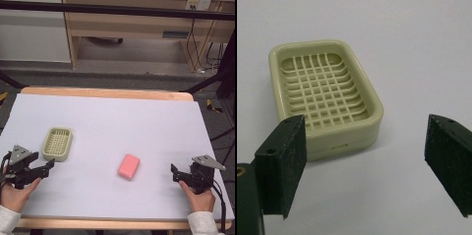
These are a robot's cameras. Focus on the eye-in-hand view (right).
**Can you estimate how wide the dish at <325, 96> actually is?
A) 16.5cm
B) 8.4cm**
B) 8.4cm

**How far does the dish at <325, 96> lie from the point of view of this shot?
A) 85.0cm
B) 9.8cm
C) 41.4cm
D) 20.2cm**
D) 20.2cm

